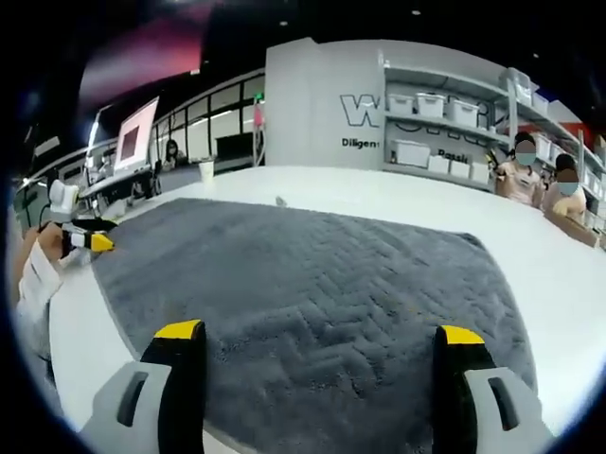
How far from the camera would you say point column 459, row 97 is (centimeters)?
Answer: Maybe 157.8 centimeters.
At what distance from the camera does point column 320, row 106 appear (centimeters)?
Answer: The depth is 233.4 centimeters.
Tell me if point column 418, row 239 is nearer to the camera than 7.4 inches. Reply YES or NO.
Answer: NO
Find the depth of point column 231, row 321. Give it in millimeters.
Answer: 137 millimeters from the camera.
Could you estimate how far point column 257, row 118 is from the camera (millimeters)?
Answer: 2388 millimeters, roughly.
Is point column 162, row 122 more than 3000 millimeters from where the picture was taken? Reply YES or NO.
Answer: YES
